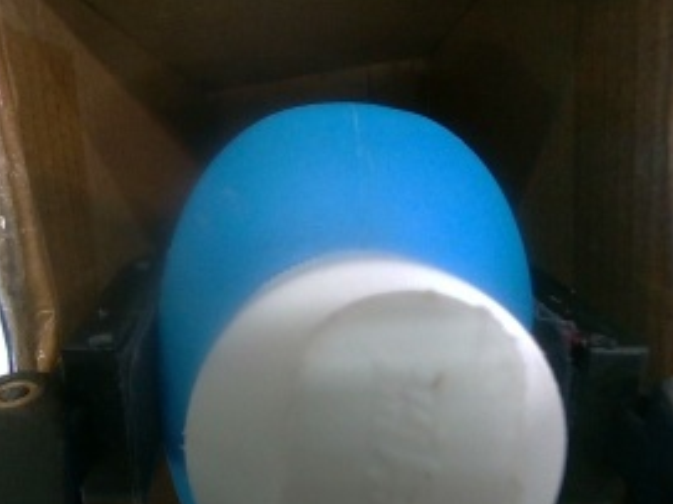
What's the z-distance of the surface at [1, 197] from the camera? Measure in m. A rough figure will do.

Looks like 0.07 m.

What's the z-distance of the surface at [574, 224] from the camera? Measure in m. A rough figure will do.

Looks like 0.09 m.

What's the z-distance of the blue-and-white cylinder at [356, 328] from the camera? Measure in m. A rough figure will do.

Looks like 0.06 m.

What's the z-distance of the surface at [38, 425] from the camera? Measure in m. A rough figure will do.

Looks like 0.06 m.

